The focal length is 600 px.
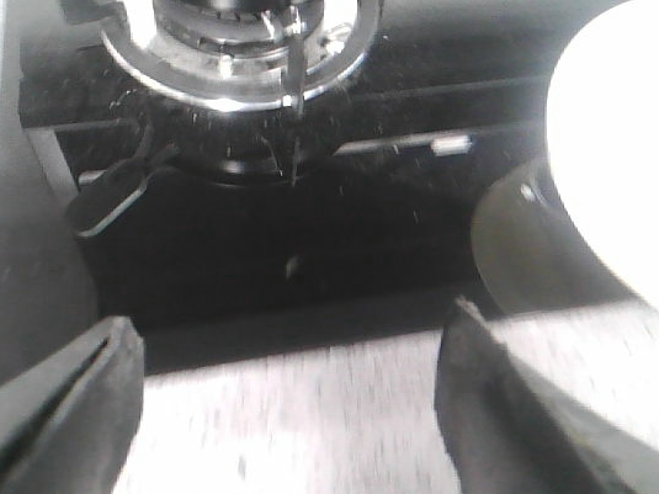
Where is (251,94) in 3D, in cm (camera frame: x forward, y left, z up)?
(34.9, 4.5, 8.9)

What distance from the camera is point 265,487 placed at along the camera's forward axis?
25.2 cm

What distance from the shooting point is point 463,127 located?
0.363m

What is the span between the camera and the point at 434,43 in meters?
0.399

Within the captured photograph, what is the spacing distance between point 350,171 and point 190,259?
0.102 metres

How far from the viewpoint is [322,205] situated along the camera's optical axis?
0.324 m

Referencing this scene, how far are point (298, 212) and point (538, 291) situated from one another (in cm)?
12.8

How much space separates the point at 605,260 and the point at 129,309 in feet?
0.695

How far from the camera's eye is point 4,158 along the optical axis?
1.047ft

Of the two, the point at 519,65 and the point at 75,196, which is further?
the point at 519,65

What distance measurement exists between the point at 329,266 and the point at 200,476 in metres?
0.113

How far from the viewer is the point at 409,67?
386 millimetres

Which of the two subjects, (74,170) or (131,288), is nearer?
(131,288)

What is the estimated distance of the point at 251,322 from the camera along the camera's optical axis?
0.285 meters

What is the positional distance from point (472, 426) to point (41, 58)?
0.355 meters

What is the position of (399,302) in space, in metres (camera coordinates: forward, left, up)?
(0.299, -0.034, -0.027)

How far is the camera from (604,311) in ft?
1.023

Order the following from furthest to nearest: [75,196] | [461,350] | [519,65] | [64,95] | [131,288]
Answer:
1. [519,65]
2. [64,95]
3. [75,196]
4. [131,288]
5. [461,350]

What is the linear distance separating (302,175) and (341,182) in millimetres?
22

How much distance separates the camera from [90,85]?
351mm

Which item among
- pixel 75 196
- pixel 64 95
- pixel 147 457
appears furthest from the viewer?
pixel 64 95

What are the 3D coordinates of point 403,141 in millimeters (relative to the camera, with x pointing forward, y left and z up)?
(353, -43, 62)

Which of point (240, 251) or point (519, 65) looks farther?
point (519, 65)
